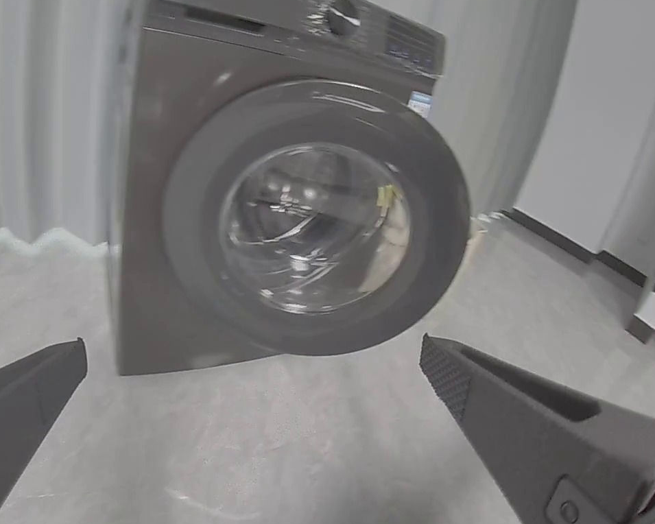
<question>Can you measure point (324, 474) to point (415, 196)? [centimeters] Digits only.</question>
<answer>58.1</answer>
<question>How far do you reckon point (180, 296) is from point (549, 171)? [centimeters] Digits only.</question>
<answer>267.0</answer>
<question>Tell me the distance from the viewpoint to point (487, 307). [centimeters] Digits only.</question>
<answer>149.9</answer>
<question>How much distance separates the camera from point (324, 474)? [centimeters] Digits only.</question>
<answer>72.7</answer>
